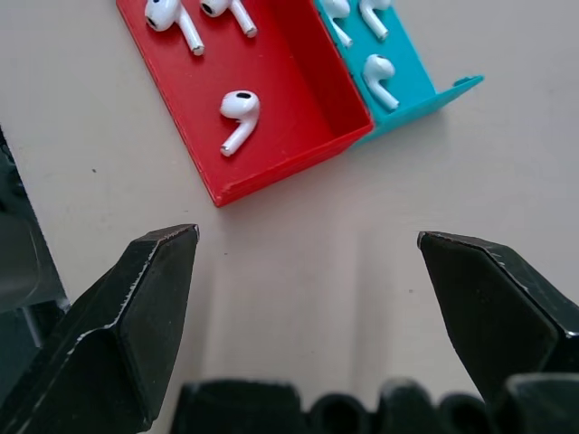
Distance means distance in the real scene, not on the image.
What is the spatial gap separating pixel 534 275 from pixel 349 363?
0.362 ft

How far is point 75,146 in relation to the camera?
147mm

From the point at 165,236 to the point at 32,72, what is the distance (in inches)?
4.78

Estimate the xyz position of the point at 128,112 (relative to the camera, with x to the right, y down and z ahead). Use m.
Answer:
(-0.068, -0.046, 0.156)

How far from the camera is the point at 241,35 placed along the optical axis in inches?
6.90

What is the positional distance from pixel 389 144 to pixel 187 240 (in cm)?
13.4

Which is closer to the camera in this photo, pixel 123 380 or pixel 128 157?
pixel 123 380

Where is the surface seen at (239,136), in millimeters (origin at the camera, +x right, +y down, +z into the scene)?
(-20, -36, 160)

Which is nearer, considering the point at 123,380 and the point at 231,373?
the point at 123,380

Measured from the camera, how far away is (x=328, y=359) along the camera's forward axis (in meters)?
0.159

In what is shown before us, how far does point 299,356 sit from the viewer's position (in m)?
0.155

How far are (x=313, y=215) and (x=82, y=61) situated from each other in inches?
4.84

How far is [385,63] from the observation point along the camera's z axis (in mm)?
184

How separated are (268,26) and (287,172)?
8.2 cm

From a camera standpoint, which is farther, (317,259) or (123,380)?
(317,259)

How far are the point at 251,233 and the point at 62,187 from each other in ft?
0.258

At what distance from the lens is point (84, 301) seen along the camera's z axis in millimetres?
60

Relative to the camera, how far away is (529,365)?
0.062 meters

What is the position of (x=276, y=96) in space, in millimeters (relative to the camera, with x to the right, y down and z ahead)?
(-4, -59, 174)

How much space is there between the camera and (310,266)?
165 mm

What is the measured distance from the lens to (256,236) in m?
0.160
